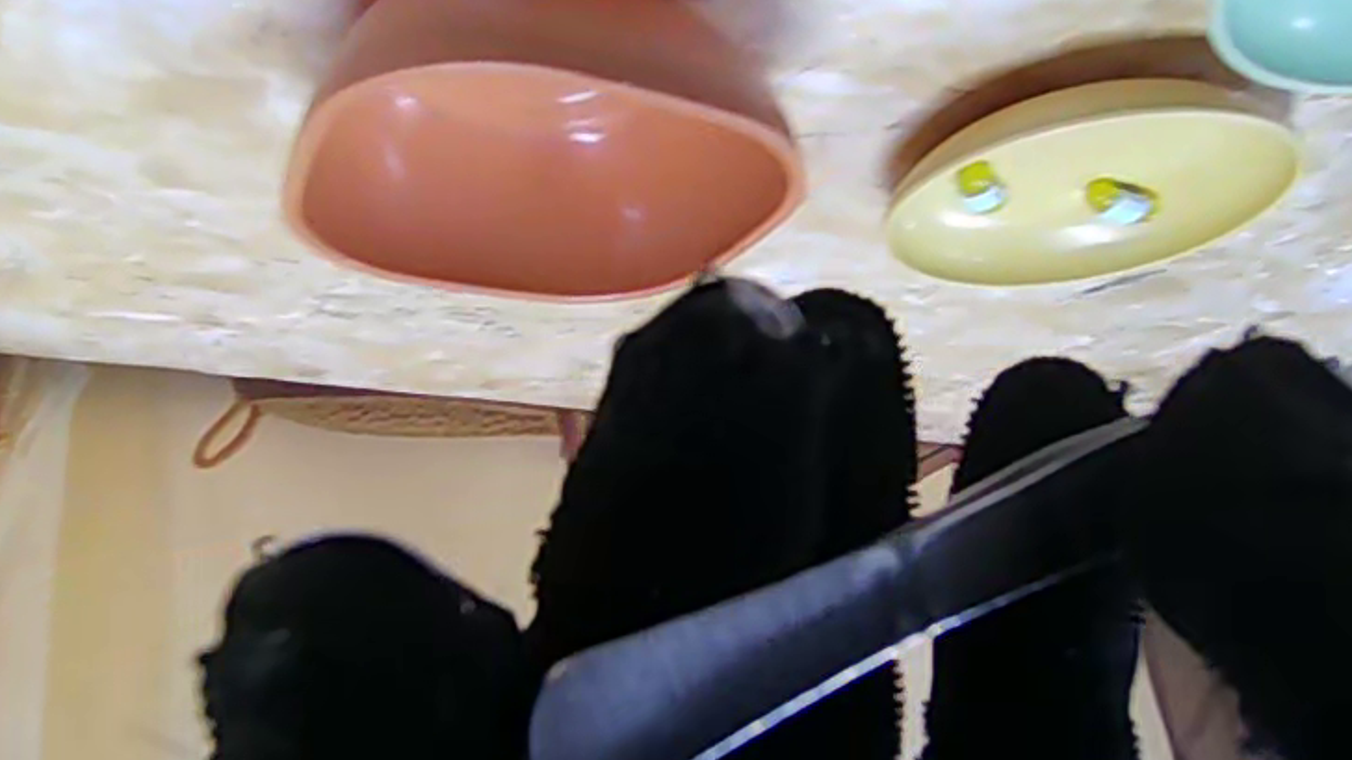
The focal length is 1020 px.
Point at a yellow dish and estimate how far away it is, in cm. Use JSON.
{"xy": [1115, 170], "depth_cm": 27.1}
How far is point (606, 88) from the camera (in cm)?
15.7
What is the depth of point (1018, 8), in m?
0.205
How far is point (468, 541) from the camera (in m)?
0.483
